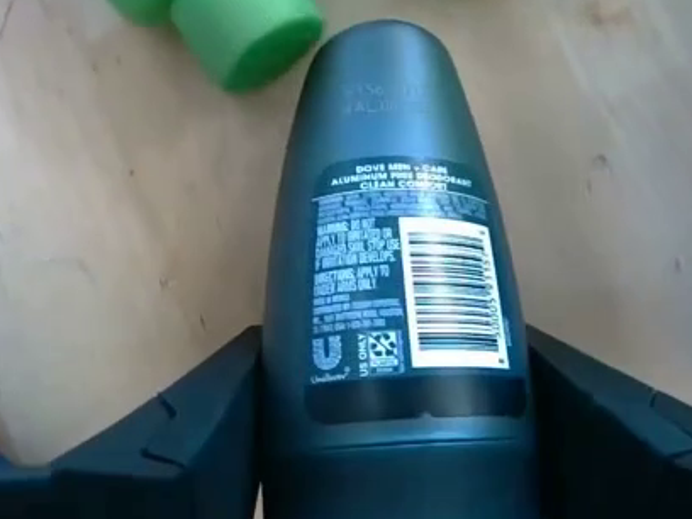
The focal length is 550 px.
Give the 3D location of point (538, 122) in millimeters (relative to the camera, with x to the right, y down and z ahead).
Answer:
(38, -27, 109)

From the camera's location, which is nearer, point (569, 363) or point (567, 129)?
point (569, 363)

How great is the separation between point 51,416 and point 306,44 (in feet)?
0.294

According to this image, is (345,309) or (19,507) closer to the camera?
(19,507)

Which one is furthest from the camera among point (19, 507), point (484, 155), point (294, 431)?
point (484, 155)

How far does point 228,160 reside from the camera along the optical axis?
110 mm

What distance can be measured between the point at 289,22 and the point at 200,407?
63 mm

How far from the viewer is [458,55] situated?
109 mm

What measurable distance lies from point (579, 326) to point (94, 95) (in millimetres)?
107

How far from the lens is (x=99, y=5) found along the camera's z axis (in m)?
0.110

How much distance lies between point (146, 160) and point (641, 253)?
0.329 ft

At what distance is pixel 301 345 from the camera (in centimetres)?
8.2

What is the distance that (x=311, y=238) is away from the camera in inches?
3.40

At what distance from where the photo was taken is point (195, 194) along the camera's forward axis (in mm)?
110

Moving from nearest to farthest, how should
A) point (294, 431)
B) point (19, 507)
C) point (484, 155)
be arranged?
point (19, 507)
point (294, 431)
point (484, 155)

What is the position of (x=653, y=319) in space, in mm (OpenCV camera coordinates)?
(61, 12, 109)

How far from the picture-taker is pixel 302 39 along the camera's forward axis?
0.326 feet

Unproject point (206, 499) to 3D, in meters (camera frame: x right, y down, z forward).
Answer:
(-0.017, 0.029, 0.067)

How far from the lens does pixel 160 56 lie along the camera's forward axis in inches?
4.32

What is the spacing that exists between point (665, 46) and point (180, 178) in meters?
0.099

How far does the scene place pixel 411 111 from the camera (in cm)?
9.1

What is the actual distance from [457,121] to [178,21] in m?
0.051

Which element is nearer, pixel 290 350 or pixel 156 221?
pixel 290 350
